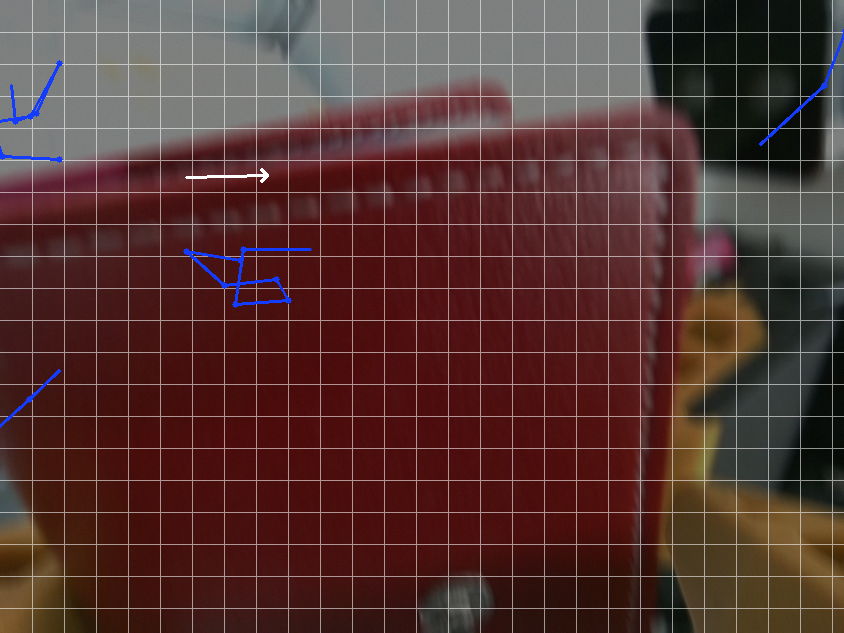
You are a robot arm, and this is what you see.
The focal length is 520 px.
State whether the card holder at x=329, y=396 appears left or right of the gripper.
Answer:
left
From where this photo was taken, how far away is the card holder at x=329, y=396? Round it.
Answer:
6cm
